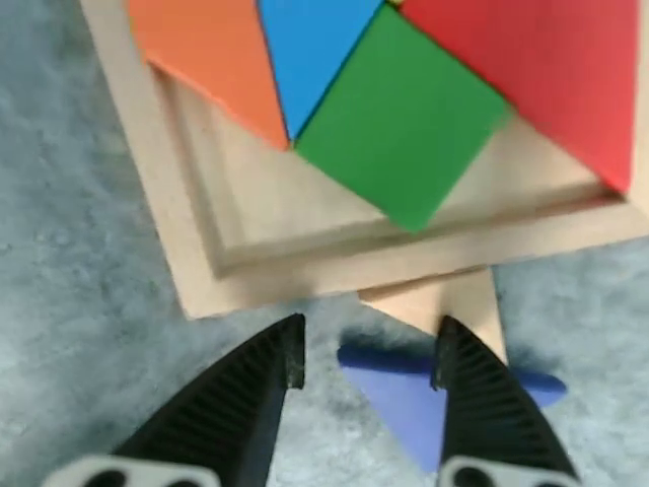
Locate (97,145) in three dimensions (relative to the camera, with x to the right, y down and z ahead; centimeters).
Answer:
(-5.6, -2.3, 10.8)

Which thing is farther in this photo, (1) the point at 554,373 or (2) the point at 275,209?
(1) the point at 554,373

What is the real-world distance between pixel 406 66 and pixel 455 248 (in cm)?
4.4

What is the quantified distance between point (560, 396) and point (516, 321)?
2.4cm

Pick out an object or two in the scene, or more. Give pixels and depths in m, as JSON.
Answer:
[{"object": "wood-coloured triangle", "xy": [456, 305], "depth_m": 0.118}, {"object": "purple triangle", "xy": [406, 407], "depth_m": 0.135}]

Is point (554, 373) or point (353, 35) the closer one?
point (353, 35)

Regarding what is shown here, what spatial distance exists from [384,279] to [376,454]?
65mm

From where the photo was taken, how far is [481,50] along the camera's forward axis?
94mm

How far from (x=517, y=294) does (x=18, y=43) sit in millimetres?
136

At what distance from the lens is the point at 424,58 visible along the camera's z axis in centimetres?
9.4

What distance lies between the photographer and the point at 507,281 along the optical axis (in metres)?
0.125

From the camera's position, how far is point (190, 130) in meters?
0.106

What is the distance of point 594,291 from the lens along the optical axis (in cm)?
12.7

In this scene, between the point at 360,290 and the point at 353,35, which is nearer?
the point at 353,35

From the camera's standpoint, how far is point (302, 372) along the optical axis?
11.3 cm

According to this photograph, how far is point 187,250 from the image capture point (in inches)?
4.32

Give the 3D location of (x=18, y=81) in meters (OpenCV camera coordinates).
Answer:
(-0.071, -0.037, 0.103)

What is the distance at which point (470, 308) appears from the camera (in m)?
0.119
